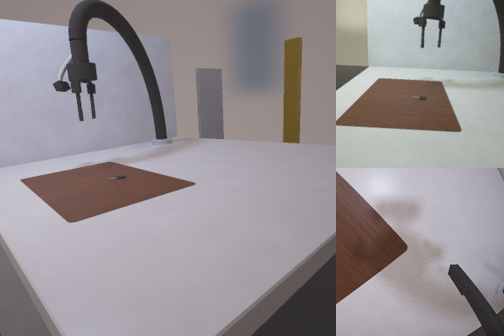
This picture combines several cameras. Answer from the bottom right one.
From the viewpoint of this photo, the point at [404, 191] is 0.205 metres away.
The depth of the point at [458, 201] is 0.236 metres.
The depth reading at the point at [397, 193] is 0.203 metres.
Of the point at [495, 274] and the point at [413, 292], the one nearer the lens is the point at [413, 292].
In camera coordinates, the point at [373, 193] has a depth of 0.192 metres.
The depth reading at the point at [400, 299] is 0.302 metres.
